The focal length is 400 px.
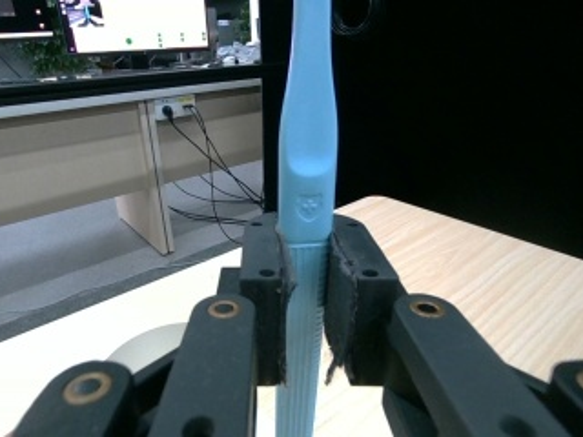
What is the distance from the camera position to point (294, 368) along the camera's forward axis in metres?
0.098

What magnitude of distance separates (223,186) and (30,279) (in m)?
0.960

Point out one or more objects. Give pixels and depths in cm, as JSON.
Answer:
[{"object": "pale blue toothbrush", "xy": [306, 155], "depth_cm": 8.2}]

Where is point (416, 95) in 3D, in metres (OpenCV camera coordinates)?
(0.317, -0.314, 1.024)

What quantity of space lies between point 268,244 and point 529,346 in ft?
1.059

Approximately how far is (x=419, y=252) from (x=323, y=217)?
1.319 feet

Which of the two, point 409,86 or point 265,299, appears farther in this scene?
point 409,86

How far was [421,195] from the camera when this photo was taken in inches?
43.01

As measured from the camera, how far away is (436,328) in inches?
2.60

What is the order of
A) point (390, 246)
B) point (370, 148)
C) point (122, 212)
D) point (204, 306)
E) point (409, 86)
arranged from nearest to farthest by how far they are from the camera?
point (204, 306)
point (390, 246)
point (409, 86)
point (370, 148)
point (122, 212)

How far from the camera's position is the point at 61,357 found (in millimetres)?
309

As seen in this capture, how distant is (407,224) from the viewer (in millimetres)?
529

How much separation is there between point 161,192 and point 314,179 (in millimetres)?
1565

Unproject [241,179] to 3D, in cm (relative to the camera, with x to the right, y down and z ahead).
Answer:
(-24.8, -19.3, 192.8)

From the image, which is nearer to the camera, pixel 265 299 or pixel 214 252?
pixel 265 299

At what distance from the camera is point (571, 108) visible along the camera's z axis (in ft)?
2.570

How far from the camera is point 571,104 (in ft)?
2.567

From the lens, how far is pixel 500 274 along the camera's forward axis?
423mm
